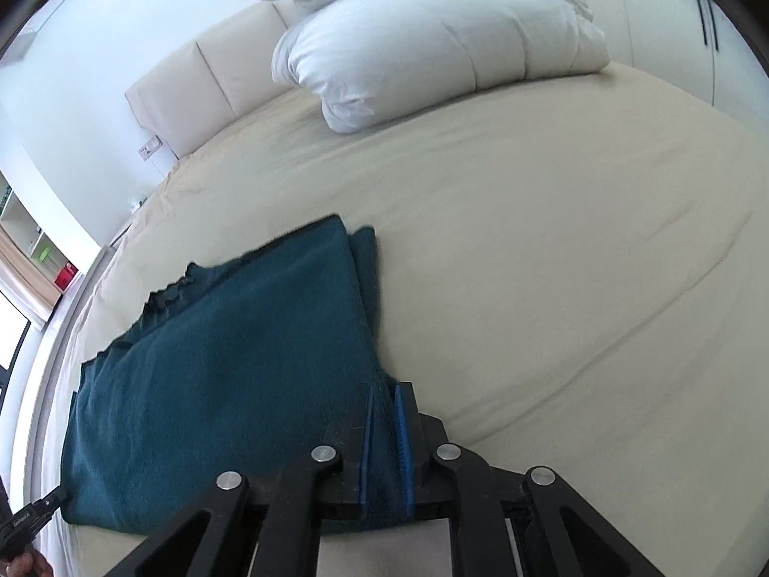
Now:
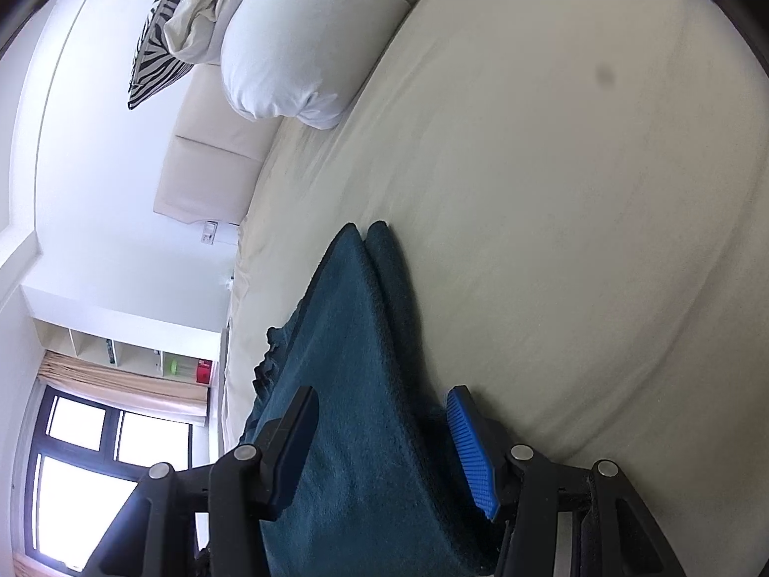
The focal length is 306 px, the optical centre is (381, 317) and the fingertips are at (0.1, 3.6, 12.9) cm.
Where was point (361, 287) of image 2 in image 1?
[335, 266]
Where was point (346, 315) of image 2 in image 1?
[303, 281]
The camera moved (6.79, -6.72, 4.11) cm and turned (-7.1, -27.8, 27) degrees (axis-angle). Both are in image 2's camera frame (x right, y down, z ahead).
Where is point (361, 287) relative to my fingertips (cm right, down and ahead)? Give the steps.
In image 1: (335, 266)
Lens distortion: small
Corrected for the turn = (335, 266) rotated by (7.1, 27.8, -27) degrees = (454, 217)
Shift in x = 454 - 361 = 93 px
Pixels from centre = 454 - 381 = 73 px
Depth = (focal length * move right - pixels from centre * move ahead) / shift = (306 * 6.79 - 73 * 4.11) / 93 = (2077.74 - 300.03) / 93 = 1777.71 / 93 = 19.1 cm
Right of the camera = (x - centre x) * depth / focal length = (361 - 381) * 19.1 / 306 = -1.2 cm
Down from the camera = (y - centre y) * depth / focal length = (287 - 317) * 19.1 / 306 = -1.9 cm
From the fingertips = (right, down, depth) - fingertips = (-1.2, -1.9, 19.1) - (0.1, 3.6, 12.9) = (-1.3, -5.5, 6.2) cm
Between the fingers? no
